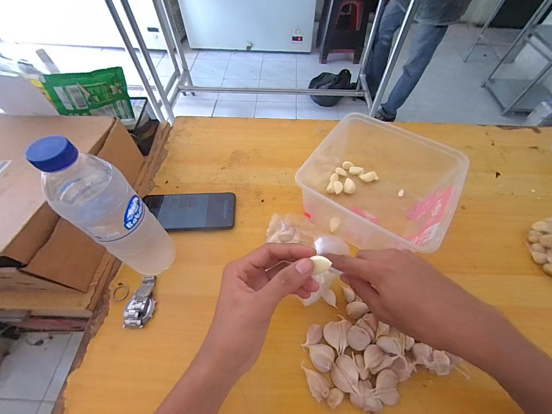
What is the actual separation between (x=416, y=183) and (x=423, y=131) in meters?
0.195

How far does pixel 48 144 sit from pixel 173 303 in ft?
0.786

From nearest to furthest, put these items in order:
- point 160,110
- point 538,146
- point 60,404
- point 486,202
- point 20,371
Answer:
1. point 60,404
2. point 486,202
3. point 538,146
4. point 20,371
5. point 160,110

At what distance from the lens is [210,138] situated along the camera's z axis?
0.523 metres

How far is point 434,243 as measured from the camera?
0.288m

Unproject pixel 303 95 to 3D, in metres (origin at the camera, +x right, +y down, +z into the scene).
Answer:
(0.199, -0.820, 1.775)

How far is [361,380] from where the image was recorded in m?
0.283

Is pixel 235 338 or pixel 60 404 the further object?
pixel 60 404

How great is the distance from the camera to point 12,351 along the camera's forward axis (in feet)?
2.992

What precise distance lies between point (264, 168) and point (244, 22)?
213.9 centimetres

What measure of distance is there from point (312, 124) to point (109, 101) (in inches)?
16.13

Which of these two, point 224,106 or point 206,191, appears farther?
point 224,106

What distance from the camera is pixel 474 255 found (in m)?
0.379

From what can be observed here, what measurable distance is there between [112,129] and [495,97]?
2.318 meters

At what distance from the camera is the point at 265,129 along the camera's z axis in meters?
0.548

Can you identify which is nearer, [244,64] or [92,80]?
[92,80]

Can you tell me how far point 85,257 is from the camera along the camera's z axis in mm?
328

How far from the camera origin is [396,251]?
0.256 metres

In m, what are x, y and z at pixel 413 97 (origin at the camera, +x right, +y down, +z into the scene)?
(0.923, -0.734, 1.623)

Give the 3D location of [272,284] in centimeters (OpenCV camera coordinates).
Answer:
(-0.3, 6.9, 21.4)

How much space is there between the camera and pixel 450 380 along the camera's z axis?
297mm

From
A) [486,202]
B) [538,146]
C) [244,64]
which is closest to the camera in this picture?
[486,202]

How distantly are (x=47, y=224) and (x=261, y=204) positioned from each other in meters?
0.285
